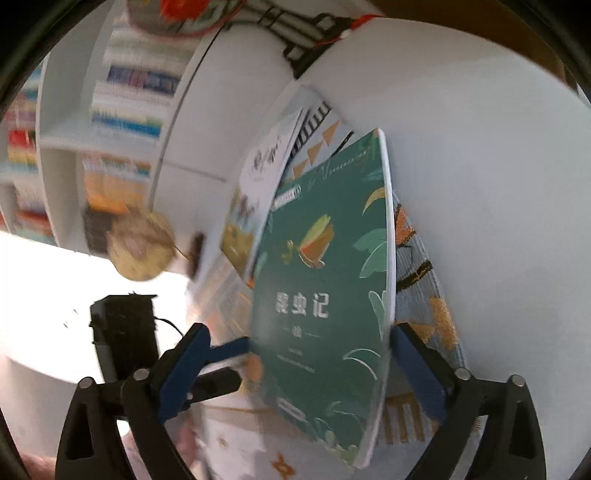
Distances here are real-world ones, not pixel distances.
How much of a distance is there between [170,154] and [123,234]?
21.3cm

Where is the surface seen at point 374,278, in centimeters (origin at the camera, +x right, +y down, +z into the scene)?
(4.2, 1.0, 12.0)

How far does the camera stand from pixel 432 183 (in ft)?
0.36

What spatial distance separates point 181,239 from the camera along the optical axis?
668 millimetres

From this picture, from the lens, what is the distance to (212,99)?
0.34 metres

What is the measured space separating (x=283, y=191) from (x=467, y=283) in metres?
0.20

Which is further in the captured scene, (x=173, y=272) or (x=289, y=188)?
(x=173, y=272)

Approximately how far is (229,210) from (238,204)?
0.146 ft

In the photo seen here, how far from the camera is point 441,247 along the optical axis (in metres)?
0.10

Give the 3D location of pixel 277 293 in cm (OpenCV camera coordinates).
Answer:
(-1.8, 2.9, 20.2)

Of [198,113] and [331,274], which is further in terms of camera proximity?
[198,113]

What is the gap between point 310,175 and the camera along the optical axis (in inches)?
7.74

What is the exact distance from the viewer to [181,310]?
658mm

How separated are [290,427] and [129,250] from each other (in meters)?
0.49

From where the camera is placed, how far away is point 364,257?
0.13 metres

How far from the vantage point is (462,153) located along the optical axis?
0.304ft

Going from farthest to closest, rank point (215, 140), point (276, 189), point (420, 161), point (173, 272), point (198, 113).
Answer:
point (173, 272), point (215, 140), point (198, 113), point (276, 189), point (420, 161)

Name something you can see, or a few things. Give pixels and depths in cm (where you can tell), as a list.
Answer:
- white bookshelf (64, 117)
- white wall (480, 185): 8.3 cm
